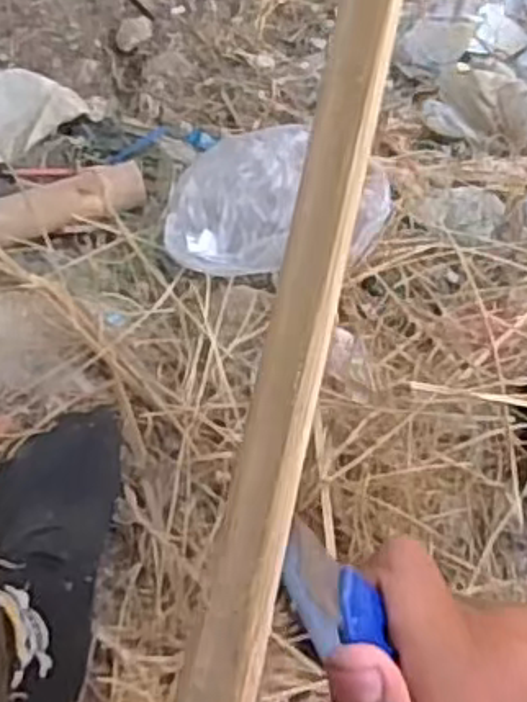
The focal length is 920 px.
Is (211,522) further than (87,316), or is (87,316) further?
(87,316)

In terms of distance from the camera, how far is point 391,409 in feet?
2.617

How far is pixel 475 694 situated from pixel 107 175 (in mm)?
741

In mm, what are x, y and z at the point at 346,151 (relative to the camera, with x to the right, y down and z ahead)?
(21, -51, 229)

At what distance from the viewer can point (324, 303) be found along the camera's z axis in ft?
0.750

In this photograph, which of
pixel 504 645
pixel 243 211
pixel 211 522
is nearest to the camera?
pixel 504 645

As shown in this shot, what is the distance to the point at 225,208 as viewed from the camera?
88.4cm

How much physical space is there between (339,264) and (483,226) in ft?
2.503

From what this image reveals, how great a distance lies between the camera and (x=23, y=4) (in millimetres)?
1130

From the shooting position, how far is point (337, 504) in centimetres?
77.6

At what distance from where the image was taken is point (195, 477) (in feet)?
2.645

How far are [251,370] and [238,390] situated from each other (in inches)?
1.17

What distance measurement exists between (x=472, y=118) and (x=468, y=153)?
5.1 cm

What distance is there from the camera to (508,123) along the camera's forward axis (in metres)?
0.998

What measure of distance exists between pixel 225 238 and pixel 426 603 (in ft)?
2.061

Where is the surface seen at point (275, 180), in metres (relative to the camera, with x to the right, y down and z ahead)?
(0.013, -0.168, 0.893)

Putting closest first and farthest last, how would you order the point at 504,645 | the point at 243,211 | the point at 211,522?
the point at 504,645 → the point at 211,522 → the point at 243,211

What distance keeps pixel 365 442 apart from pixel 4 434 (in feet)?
1.052

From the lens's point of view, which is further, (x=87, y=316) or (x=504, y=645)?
(x=87, y=316)

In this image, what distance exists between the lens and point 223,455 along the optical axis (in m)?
0.806

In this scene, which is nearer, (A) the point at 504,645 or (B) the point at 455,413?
(A) the point at 504,645

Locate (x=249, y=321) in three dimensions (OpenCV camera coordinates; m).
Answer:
(-0.012, -0.029, 0.874)

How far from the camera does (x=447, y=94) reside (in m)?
1.058
